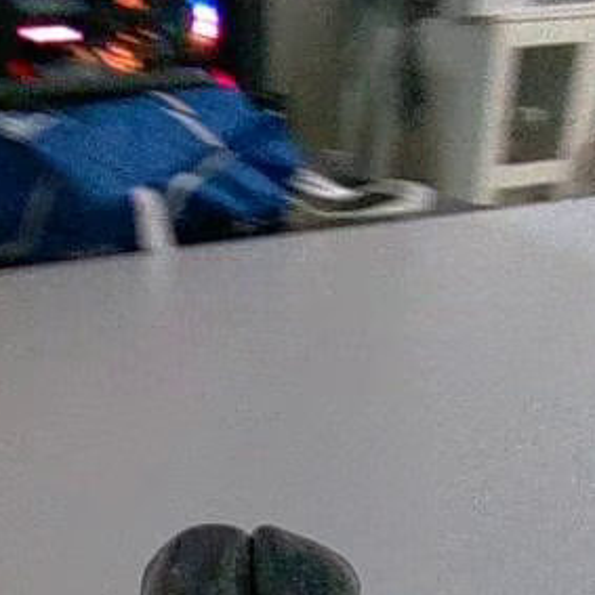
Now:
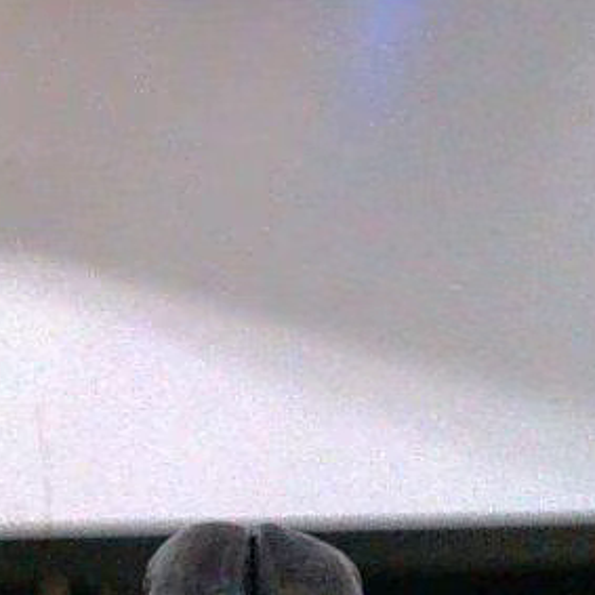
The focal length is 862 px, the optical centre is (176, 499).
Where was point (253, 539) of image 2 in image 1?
on the gripper
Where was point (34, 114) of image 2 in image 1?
out of view
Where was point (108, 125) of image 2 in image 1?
out of view
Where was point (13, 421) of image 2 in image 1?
out of view
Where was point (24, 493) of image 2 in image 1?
out of view
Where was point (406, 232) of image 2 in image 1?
out of view
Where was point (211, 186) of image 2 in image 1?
out of view
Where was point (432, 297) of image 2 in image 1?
out of view
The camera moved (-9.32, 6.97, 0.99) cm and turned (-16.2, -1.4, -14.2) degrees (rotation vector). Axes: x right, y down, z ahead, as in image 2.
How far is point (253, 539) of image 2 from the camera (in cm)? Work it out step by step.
In image 1: it moves with the camera, so can't triangulate
Depth ≈ 9.5 cm
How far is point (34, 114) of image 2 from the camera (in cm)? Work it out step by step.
In image 1: out of view, so can't triangulate
Depth ≈ 29.9 cm
